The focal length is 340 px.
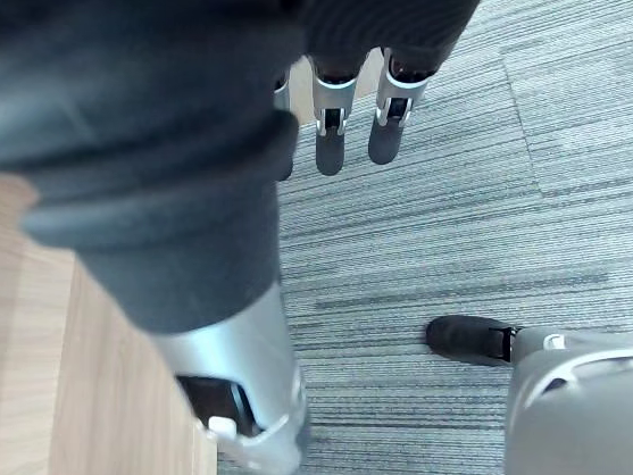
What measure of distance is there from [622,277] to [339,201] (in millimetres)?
418

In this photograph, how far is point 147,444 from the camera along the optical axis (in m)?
0.572

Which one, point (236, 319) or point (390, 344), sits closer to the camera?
point (236, 319)

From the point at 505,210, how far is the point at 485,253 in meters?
0.074

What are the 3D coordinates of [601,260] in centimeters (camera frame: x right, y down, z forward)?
(39.1, 3.2, 51.0)

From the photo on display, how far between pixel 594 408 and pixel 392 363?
0.403 m

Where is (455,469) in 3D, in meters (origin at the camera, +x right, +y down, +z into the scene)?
(0.192, 0.325, 0.499)

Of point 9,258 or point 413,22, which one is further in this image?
point 9,258

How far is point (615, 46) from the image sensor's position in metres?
0.573

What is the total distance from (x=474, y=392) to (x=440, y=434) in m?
0.078

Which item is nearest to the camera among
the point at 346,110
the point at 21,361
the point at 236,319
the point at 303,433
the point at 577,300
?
the point at 236,319

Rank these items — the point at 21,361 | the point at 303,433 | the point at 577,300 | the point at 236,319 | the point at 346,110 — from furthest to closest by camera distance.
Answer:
the point at 21,361 > the point at 577,300 > the point at 346,110 > the point at 303,433 > the point at 236,319

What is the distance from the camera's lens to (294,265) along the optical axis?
2.131 feet

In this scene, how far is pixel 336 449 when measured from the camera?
0.551 metres

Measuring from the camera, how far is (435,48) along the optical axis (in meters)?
0.095

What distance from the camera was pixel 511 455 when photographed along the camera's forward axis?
196 millimetres

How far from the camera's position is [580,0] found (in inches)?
23.94

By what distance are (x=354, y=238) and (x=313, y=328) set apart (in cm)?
17.7

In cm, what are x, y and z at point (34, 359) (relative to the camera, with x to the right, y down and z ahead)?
(-55.5, 24.1, 63.4)

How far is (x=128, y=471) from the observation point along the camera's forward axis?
1.866 ft

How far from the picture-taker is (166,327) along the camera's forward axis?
62mm

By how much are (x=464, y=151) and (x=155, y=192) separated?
0.635 metres

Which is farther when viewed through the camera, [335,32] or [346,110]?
[346,110]
